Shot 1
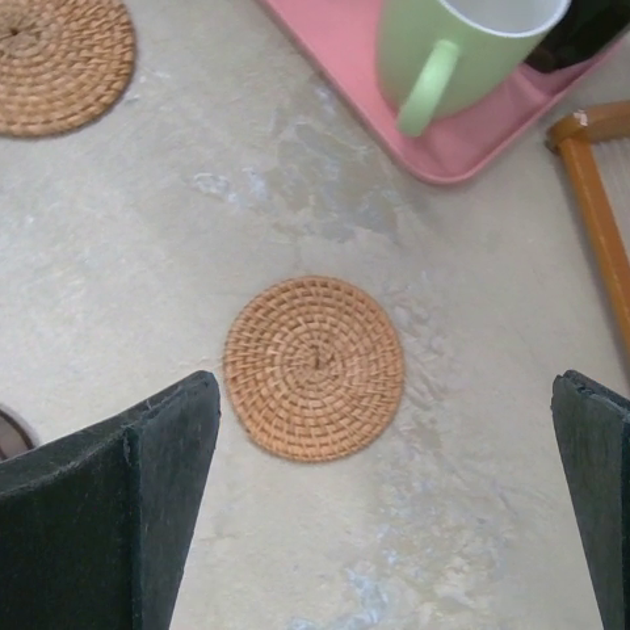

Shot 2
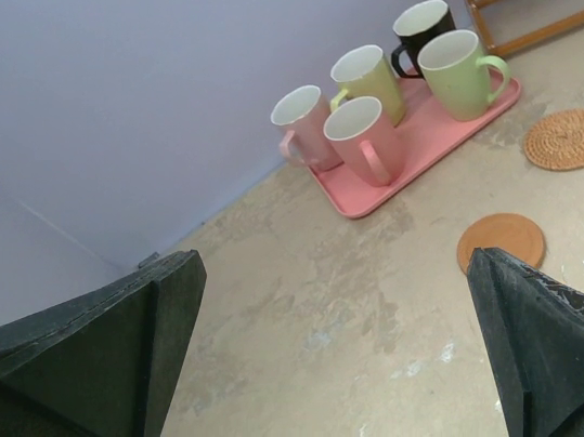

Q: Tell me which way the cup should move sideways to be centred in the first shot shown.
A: Left.
